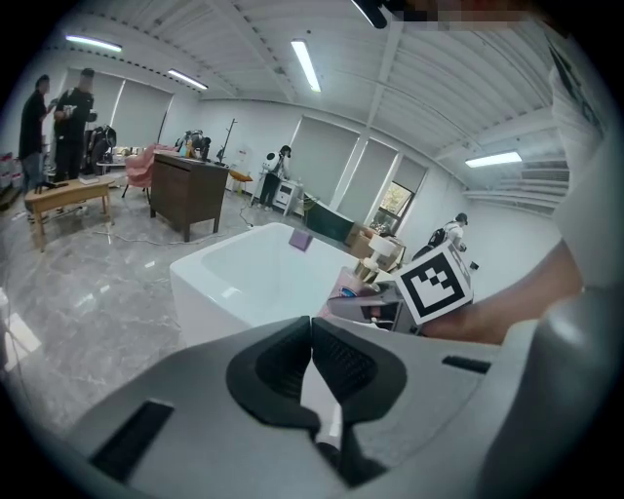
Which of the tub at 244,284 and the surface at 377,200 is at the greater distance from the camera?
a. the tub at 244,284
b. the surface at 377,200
b. the surface at 377,200
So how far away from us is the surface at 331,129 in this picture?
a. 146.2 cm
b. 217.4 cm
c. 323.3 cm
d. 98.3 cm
c. 323.3 cm
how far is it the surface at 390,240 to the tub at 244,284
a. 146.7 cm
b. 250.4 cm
b. 250.4 cm
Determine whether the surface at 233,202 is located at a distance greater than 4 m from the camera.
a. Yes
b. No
b. No
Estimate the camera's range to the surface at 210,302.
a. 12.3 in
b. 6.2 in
a. 12.3 in
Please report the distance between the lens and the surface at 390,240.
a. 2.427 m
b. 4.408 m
a. 2.427 m
